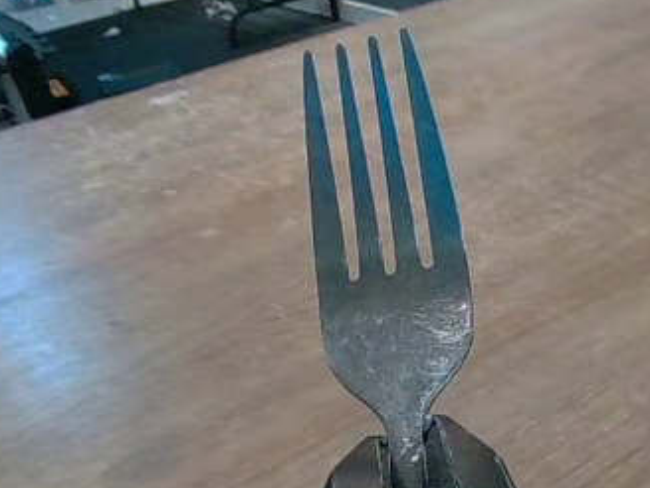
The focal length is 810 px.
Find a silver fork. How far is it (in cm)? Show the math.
Pixel: (395, 330)
Endpoints: (320, 295), (468, 282)
Span in the image = √((468 − 320)² + (295 − 282)²) = 149 px
True span ≈ 2.3 cm
Depth = focal length × true span ÷ span in the image = 810 × 2.3 ÷ 149 = 12.5 cm
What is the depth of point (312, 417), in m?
0.27
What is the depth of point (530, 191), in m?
0.40
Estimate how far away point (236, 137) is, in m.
0.50
